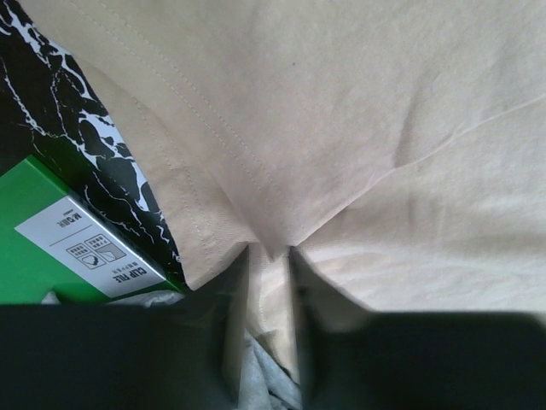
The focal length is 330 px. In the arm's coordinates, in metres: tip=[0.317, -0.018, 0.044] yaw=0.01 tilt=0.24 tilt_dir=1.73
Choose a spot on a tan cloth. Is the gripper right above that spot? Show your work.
Tan cloth: pixel (264, 114)
Spot straight below the gripper: (272, 215)
Gap right in the picture ≈ -0.004 m
Gap up in the picture ≈ 0.052 m
Picture right, in the arm's axes = (cos(yaw), sin(yaw)) = (cos(0.01), sin(0.01)) = (1.000, 0.010)
Picture up, in the arm's axes = (-sin(yaw), cos(yaw)) = (-0.010, 1.000)
Move = gap right × picture right + gap up × picture up = -0.004 × (1.000, 0.010) + 0.052 × (-0.010, 1.000) = (-0.005, 0.052) m
Target = tip + move = (0.317, -0.018) + (-0.005, 0.052) = (0.312, 0.034) m
Distance to move = √((-0.005)² + 0.052²) = 0.052 m
Lined up (within 0.02 m)? 0.052 ≥ 0.02, so no
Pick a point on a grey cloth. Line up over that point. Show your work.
Grey cloth: pixel (268, 389)
Spot straight below the gripper: (272, 215)
Gap right in the picture ≈ -0.002 m
Gap up in the picture ≈ -0.160 m
Picture right, in the arm's axes = (cos(yaw), sin(yaw)) = (cos(0.01), sin(0.01)) = (1.000, 0.010)
Picture up, in the arm's axes = (-sin(yaw), cos(yaw)) = (-0.010, 1.000)
Move = gap right × picture right + gap up × picture up = -0.002 × (1.000, 0.010) + (-0.160) × (-0.010, 1.000) = (0.000, -0.160) m
Target = tip + move = (0.317, -0.018) + (0.000, -0.160) = (0.317, -0.178) m
Distance to move = √(0.000² + (-0.160)²) = 0.160 m
Lined up before moving (within 0.02 m)? 0.160 ≥ 0.02, so no
